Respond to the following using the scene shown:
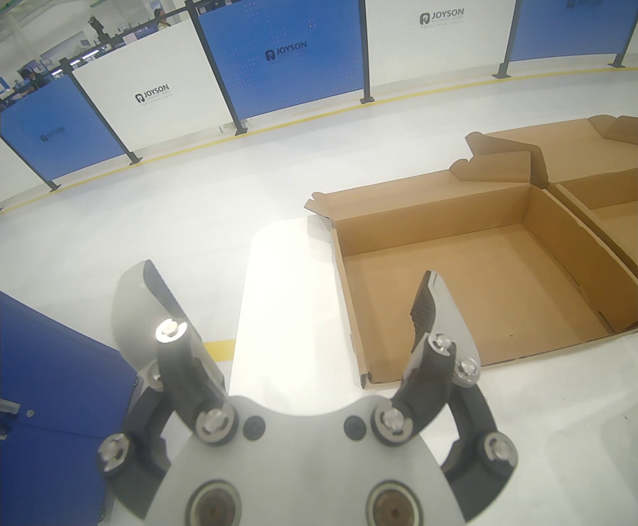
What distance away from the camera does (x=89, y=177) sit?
298.7 cm

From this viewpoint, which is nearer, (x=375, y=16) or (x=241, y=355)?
(x=241, y=355)

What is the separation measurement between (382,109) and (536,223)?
258.6 cm

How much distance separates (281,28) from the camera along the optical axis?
2.030 metres

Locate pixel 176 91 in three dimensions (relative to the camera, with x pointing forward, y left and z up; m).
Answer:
(2.413, 1.418, 1.814)

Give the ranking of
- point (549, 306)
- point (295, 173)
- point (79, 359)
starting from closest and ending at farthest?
point (549, 306) → point (79, 359) → point (295, 173)

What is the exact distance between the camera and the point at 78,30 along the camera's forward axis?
1947 millimetres

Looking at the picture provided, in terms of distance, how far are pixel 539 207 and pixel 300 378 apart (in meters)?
0.424

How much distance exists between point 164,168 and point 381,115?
7.833ft

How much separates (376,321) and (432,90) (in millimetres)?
3179

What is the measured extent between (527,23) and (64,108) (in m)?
4.929

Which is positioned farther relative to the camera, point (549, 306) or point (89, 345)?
point (89, 345)

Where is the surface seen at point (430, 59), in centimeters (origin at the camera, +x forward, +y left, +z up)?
(228.4, -122.6, 207.0)

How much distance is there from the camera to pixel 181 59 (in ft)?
7.168

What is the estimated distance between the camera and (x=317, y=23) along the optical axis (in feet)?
6.589

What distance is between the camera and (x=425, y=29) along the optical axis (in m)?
2.067

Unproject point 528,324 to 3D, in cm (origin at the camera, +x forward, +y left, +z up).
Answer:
(27.9, -26.8, -7.5)

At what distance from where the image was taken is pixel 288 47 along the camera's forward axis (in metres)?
2.158

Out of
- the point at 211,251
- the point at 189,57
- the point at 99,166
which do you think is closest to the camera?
the point at 211,251

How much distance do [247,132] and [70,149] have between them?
2335 mm

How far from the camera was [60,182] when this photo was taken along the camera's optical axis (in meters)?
3.203

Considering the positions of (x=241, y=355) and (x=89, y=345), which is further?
(x=89, y=345)

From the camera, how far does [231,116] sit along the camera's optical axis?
2.671 metres
